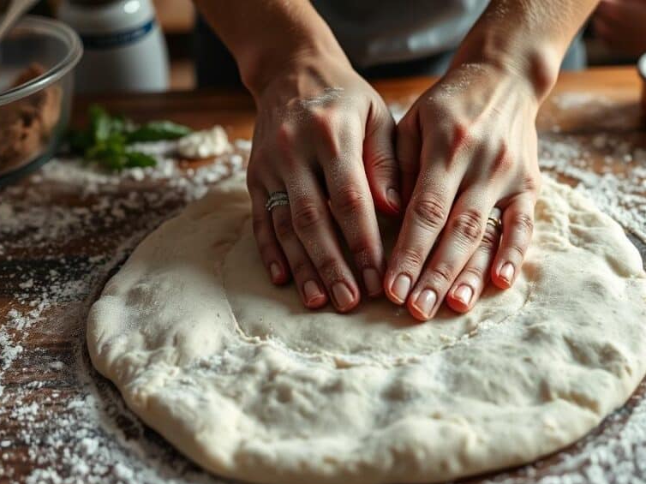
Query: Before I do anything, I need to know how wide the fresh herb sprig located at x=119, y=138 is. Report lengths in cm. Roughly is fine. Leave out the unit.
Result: 5
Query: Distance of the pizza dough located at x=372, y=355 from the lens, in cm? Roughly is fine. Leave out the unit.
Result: 78
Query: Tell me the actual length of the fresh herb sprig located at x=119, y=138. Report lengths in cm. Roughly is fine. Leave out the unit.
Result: 10
